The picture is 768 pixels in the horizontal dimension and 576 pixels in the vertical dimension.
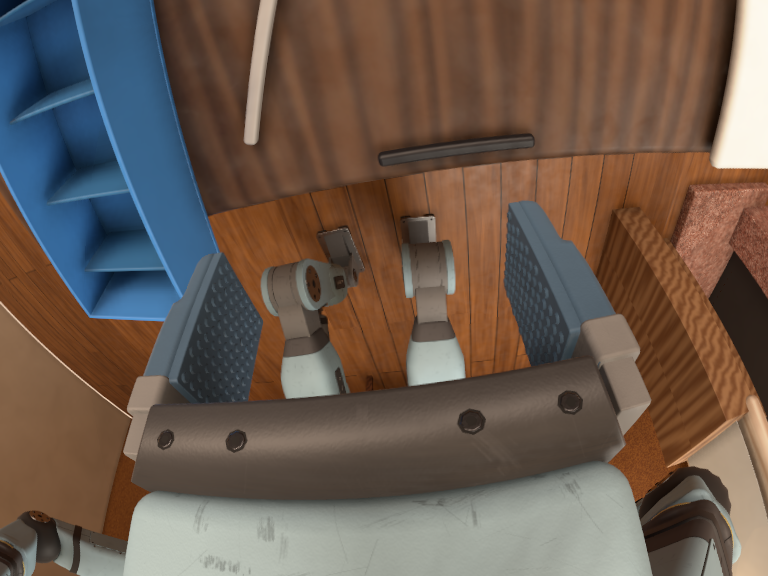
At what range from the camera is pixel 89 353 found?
6.775ft

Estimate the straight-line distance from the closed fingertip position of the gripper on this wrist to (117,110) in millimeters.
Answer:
222

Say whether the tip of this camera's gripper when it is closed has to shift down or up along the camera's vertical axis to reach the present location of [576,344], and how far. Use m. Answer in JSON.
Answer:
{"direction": "down", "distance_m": 0.020}

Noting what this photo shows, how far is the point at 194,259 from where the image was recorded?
1.111 ft

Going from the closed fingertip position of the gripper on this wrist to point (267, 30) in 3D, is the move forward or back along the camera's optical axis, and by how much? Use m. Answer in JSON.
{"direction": "forward", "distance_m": 0.097}

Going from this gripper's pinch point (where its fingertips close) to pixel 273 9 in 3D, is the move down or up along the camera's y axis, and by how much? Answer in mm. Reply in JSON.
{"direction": "up", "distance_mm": 196}

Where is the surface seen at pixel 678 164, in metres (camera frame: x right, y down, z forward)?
(1.133, -0.475, 1.108)

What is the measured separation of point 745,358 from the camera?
128.1cm

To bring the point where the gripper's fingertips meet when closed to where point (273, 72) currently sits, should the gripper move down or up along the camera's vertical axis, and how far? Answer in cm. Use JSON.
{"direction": "up", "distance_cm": 16.6}

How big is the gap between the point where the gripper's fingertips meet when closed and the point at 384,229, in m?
1.262

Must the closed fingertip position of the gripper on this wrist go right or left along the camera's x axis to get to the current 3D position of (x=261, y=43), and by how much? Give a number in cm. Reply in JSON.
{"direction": "left", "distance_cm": 8.7}

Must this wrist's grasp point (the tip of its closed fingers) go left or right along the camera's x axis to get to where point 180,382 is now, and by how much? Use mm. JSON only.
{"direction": "left", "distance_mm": 48}

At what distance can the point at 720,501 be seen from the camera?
0.687 ft

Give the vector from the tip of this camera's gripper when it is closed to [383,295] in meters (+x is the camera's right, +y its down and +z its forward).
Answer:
(0.003, 0.039, 1.506)

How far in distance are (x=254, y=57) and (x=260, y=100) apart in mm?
38

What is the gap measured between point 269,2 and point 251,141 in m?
0.120

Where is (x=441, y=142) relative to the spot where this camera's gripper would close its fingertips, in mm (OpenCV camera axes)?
(55, -119, 181)

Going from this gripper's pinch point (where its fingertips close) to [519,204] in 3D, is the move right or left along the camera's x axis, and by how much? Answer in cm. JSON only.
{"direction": "right", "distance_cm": 4.7}

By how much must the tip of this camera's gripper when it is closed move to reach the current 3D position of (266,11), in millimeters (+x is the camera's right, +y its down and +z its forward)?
(-80, -193, 86)
